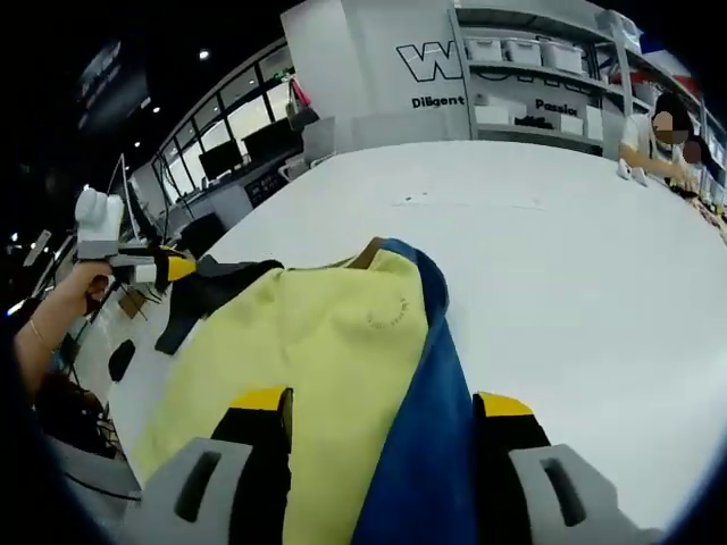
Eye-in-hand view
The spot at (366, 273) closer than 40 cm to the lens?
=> yes
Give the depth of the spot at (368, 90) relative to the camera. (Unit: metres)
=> about 1.806 m
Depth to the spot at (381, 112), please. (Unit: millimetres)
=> about 2053 mm
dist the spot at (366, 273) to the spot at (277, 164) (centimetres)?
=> about 228.3 cm
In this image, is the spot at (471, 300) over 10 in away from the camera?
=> no
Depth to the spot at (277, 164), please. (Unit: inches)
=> about 77.4 in
